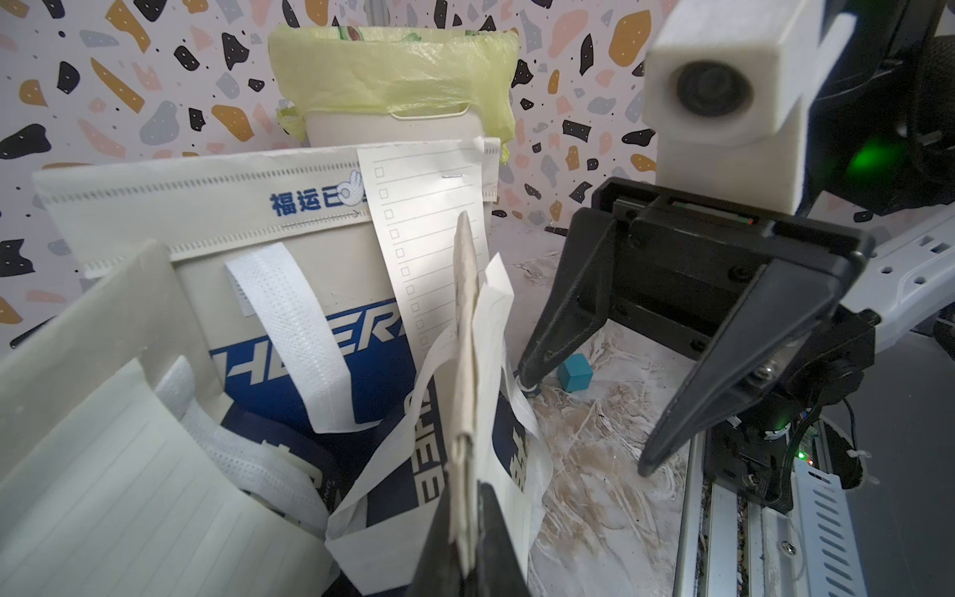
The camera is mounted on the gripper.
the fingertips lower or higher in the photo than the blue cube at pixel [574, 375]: lower
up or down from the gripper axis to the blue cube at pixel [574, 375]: down
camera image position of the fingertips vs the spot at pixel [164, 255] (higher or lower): lower
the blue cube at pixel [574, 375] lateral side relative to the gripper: right
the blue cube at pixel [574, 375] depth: 382 millimeters
